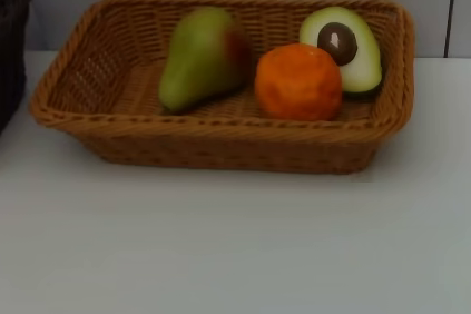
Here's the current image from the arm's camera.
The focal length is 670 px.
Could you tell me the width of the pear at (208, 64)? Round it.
Around 7 cm
